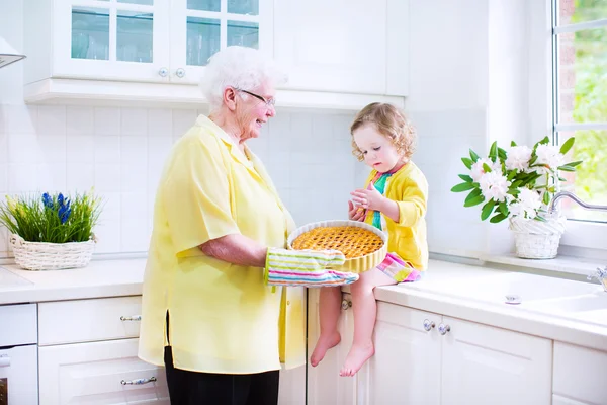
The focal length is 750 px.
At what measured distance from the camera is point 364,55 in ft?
9.08

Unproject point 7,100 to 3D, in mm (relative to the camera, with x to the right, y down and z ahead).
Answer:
(-1026, -352, 2613)

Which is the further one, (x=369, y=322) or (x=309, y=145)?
(x=309, y=145)

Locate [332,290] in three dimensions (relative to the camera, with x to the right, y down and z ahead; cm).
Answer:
(9, 27, 229)

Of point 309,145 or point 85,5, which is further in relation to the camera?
point 309,145

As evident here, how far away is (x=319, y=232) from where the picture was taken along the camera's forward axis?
6.88 ft

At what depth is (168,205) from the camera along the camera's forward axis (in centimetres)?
184

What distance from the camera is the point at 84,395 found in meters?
2.22

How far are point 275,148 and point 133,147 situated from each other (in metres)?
0.57

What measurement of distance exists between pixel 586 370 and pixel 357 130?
0.98 m

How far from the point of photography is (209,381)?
1.92 metres

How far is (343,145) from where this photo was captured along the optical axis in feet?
10.3

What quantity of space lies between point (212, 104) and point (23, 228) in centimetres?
90

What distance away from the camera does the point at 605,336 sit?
5.16 ft

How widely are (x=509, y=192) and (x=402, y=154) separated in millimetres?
424

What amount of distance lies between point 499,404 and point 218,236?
79 centimetres

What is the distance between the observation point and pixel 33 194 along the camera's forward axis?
2656 millimetres

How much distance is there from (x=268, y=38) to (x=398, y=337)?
1115 millimetres

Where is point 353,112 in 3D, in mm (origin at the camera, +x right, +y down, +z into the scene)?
(207, -369, 3109)

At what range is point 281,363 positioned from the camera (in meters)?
2.22

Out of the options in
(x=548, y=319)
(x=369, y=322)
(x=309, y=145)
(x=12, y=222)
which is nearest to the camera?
(x=548, y=319)

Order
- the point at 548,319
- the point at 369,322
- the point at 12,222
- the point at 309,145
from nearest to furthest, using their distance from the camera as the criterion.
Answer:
the point at 548,319 < the point at 369,322 < the point at 12,222 < the point at 309,145

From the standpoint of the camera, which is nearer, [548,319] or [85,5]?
[548,319]
